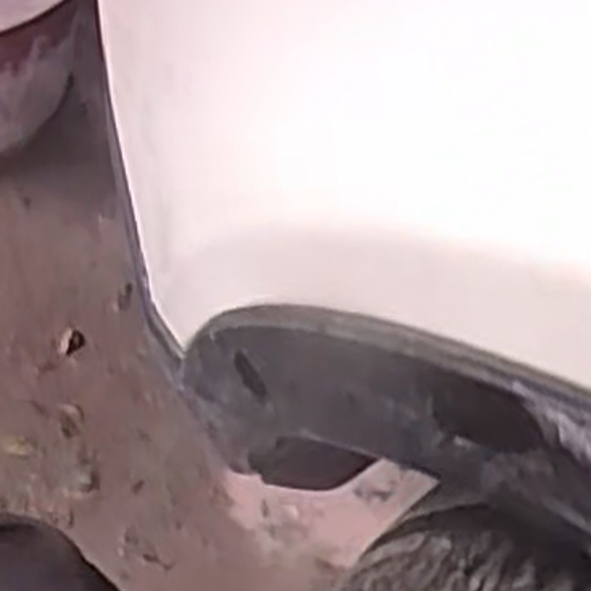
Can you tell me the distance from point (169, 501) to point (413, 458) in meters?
0.591

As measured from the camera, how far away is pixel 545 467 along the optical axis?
22.9 cm

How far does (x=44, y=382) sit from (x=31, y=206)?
5.70 inches

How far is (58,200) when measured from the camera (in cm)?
91.2

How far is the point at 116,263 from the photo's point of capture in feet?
2.976

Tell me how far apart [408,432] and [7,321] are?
643 mm

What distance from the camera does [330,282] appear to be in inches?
11.05

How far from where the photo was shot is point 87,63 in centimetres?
100.8

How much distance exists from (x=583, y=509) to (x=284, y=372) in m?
0.123

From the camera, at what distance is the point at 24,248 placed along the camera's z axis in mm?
894

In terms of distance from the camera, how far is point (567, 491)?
227 millimetres

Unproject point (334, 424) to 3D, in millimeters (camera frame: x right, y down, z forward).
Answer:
(10, 34, 320)

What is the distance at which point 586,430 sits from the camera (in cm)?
20.9

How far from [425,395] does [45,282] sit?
671mm

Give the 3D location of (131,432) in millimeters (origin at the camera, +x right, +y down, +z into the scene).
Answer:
(-121, 101, 865)

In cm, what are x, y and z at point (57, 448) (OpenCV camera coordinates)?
(-17.3, 11.1, 84.4)

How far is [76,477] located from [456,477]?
60.6 cm

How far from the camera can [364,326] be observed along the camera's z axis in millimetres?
271
